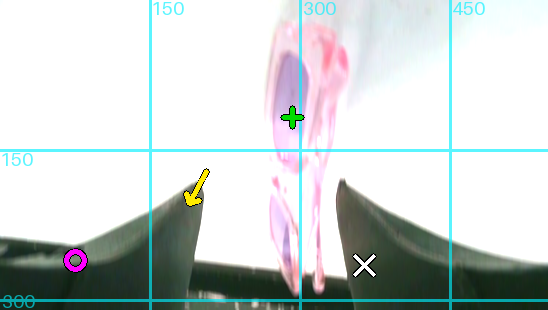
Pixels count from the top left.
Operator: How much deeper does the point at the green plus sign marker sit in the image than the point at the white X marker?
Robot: 6.1 cm
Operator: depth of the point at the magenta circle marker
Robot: 6.4 cm
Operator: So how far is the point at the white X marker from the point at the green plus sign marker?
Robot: 8.6 cm
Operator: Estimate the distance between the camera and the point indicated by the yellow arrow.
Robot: 12.2 cm
